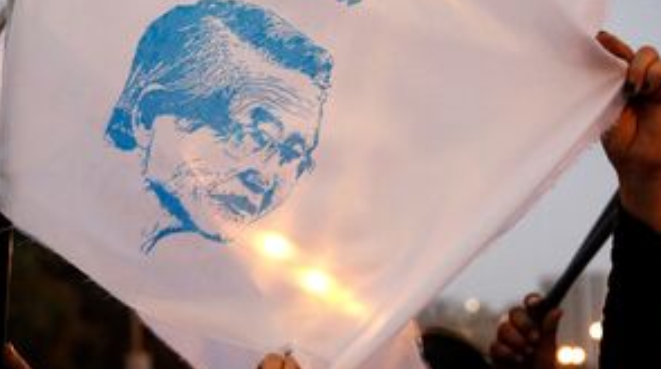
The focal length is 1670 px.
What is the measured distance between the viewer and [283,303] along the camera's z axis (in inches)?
114

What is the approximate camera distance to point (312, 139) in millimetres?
2999

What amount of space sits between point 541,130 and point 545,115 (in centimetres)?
3

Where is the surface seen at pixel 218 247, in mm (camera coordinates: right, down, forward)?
(-199, 111, 2955)

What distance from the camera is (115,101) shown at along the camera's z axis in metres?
3.03

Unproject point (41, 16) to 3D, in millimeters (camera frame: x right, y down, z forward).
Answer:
(-529, -307, 3032)

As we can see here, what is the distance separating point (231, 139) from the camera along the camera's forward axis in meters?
3.00

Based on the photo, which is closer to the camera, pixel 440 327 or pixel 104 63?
pixel 104 63

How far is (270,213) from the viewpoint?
297cm

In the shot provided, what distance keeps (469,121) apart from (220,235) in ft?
1.61

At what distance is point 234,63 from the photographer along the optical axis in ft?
9.96

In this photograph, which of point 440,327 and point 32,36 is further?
point 440,327

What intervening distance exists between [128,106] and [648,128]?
93 cm

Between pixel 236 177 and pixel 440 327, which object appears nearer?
pixel 236 177

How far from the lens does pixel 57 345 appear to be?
52.8 m

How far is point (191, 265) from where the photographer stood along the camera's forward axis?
116 inches

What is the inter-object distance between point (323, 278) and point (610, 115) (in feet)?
1.89

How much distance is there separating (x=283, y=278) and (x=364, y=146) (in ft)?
0.93

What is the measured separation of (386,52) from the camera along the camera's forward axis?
3.05 m

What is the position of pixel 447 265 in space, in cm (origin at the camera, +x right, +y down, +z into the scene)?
(19, 13, 279)

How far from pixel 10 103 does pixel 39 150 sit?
0.10m
